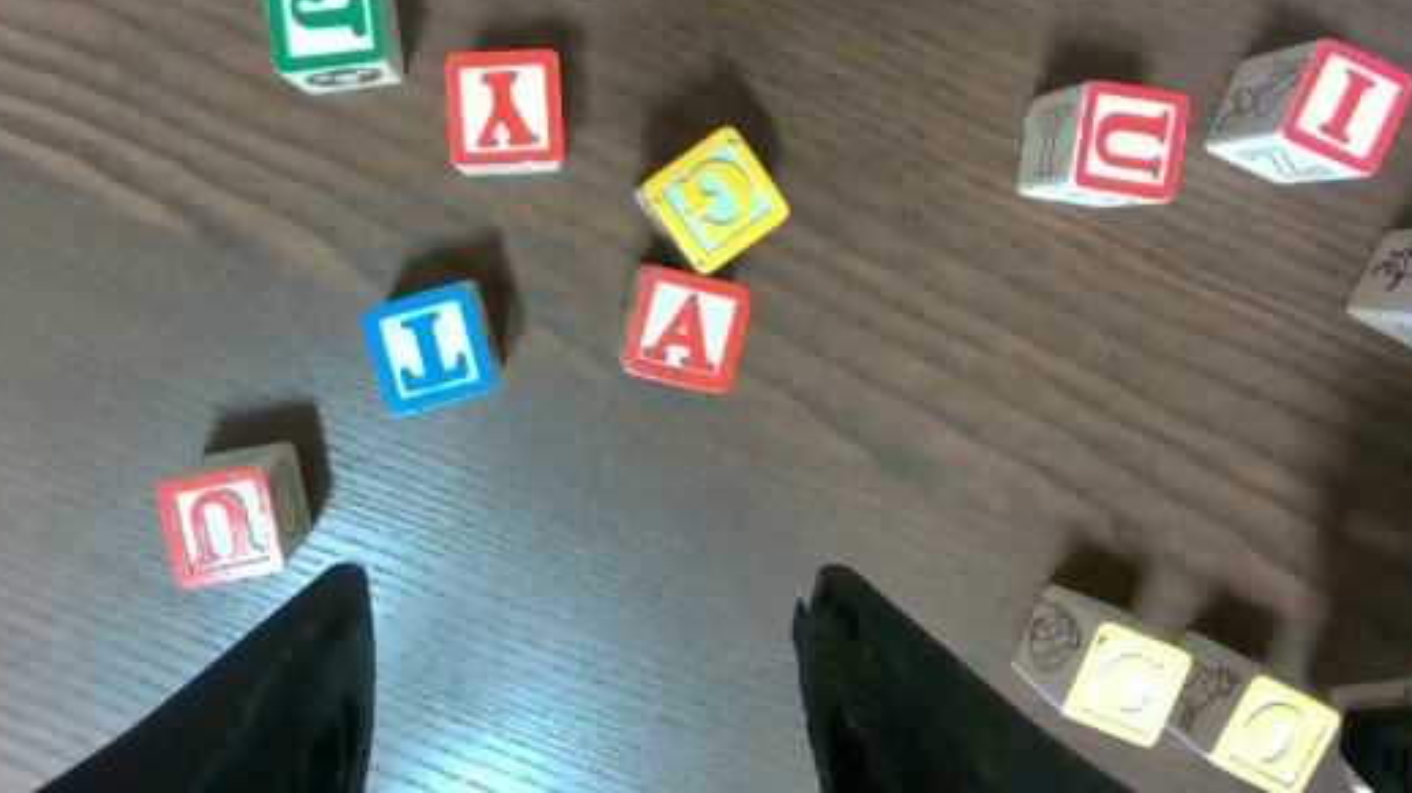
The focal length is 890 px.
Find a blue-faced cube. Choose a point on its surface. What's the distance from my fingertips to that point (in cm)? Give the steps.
Where the fingertips would meet: pixel (572, 616), depth ≈ 9.5 cm
Blue-faced cube: pixel (432, 347), depth ≈ 24.0 cm
Forward = object depth − fingertip depth = 24.0 − 9.5 = 14.5 cm
Right of the fingertips ≈ -3.9 cm
Down from the fingertips ≈ -2.2 cm
Total distance = √(forward² + right² + down²) = √(14.5² + (-3.9)² + (-2.2)²) = 15.2 cm
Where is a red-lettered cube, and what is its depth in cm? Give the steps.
Pixel: (505, 85)
Opposite edges: (502, 54), (507, 173)
Apparent size = √((507 − 502)² + (173 − 54)²) = 119 px
Physical size ≈ 3.2 cm
Distance from the camera = focal length × physical size / apparent size = 890 × 3.2 / 119 = 23.9 cm
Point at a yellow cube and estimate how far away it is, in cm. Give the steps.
Pixel: (712, 203)
Opposite edges: (665, 236), (761, 168)
Apparent size = √((761 − 665)² + (236 − 168)²) = 118 px
Physical size ≈ 3.2 cm
Distance from the camera = focal length × physical size / apparent size = 890 × 3.2 / 118 = 24.1 cm
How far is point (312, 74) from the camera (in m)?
0.24
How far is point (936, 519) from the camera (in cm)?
27.9
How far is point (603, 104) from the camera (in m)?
0.27
